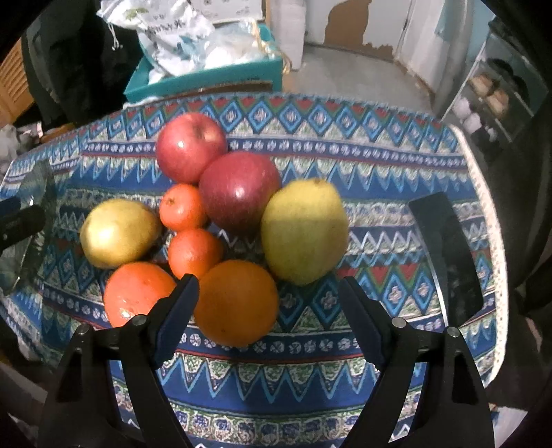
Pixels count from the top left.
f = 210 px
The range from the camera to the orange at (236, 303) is 12 centimeters.
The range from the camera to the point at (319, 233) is 14 centimeters.
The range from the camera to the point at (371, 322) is 7 centimeters.
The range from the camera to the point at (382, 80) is 92 centimeters.
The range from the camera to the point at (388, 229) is 20 centimeters.
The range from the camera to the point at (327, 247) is 14 centimeters.
